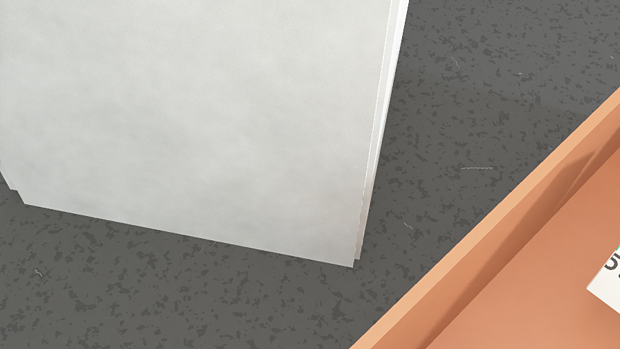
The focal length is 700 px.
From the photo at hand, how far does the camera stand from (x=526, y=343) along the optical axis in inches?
18.14

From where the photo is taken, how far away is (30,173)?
0.48 m

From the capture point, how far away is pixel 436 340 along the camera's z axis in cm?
46.1

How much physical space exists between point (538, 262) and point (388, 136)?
152 mm

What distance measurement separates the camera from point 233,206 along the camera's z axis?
46.3cm

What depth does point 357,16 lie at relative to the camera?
0.32 metres

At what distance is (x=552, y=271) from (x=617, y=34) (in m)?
0.27

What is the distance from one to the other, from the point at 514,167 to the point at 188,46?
11.98 inches

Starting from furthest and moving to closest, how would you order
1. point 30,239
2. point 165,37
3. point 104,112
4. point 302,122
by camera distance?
point 30,239 > point 104,112 > point 302,122 > point 165,37

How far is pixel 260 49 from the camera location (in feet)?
1.13

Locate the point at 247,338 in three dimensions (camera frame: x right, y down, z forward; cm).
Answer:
(-4.1, 10.9, 46.2)

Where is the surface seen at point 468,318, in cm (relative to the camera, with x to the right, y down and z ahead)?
(10.7, 9.7, 47.1)

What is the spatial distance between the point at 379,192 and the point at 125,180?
0.621ft

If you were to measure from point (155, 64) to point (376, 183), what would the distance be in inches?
8.89

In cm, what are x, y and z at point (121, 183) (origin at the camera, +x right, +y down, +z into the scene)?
(-12.7, 0.6, 47.0)

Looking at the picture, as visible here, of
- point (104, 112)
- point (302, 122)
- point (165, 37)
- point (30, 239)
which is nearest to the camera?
point (165, 37)

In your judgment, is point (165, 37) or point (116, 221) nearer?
point (165, 37)

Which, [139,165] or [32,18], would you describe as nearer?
[32,18]

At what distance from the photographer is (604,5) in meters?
0.67

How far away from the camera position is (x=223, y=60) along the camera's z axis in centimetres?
35.5

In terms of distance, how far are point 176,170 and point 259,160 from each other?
0.06 metres

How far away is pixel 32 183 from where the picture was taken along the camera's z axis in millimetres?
495
